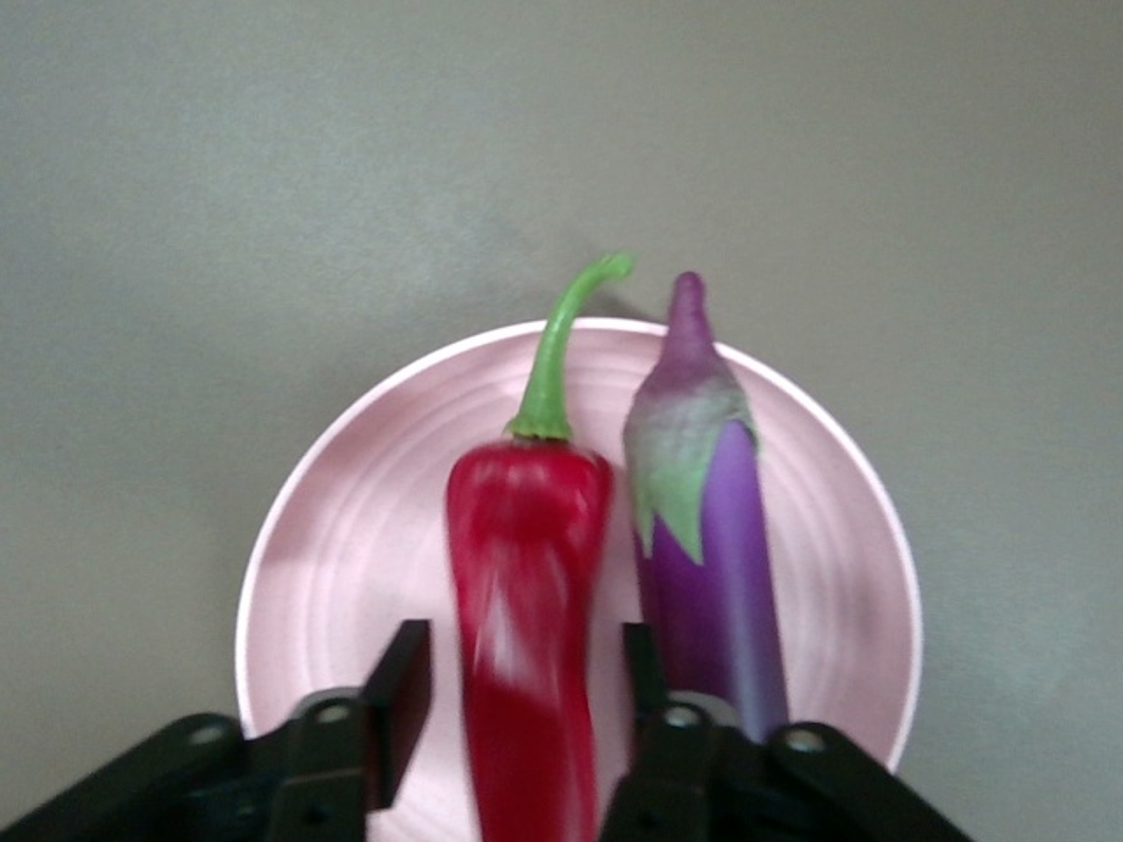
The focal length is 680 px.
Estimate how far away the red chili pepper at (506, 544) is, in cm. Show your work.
True size ≈ 3.7 cm
Edge pixels: (450, 541), (601, 551)
Size in pixels = √((601 - 450)² + (551 - 541)²) = 151 px
Depth = focal length × true size / size in pixels = 680 × 3.7 / 151 = 16.7 cm
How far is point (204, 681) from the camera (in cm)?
21.7
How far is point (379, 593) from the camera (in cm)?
20.9
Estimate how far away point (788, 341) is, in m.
0.219
